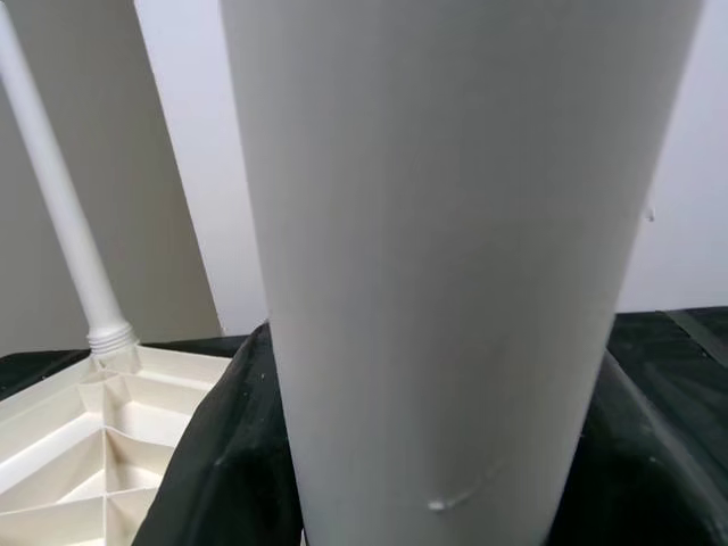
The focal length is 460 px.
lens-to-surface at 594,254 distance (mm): 52
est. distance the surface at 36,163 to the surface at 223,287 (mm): 225
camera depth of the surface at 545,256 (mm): 50
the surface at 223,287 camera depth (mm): 560
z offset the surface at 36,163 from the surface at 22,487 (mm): 122
